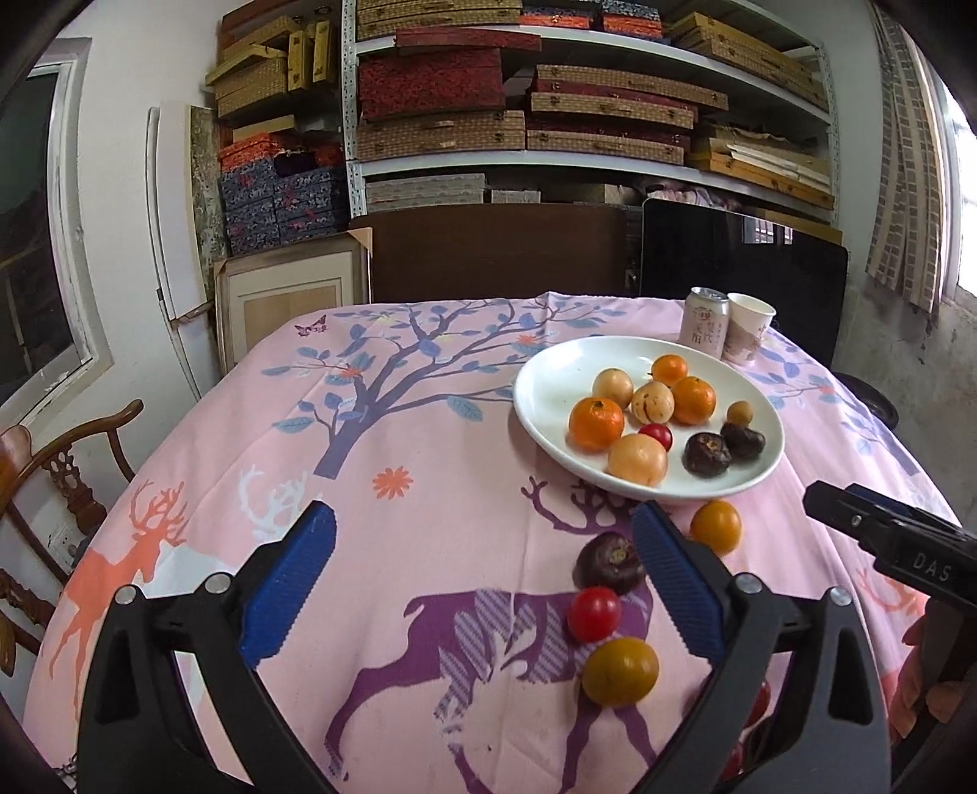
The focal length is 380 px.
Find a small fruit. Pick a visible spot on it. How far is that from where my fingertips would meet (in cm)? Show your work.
Where the fingertips would meet: at (481, 500), depth ≈ 13.1 cm
Small fruit: at (595, 417), depth ≈ 27.5 cm
Ahead = object depth - fingertip depth = 27.5 - 13.1 = 14.4 cm
Right of the fingertips ≈ 8.6 cm
Down from the fingertips ≈ -2.4 cm
Total distance = sqrt(ahead^2 + right^2 + down^2) = sqrt(14.4^2 + 8.6^2 + (-2.4)^2) = 16.9 cm
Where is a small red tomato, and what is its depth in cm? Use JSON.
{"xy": [595, 608], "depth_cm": 16.3}
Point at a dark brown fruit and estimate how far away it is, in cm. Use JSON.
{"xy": [609, 560], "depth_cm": 19.1}
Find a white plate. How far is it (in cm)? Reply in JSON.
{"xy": [557, 376], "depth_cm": 38.0}
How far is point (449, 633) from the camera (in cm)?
17.8
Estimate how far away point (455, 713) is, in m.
0.14
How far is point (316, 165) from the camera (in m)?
1.12
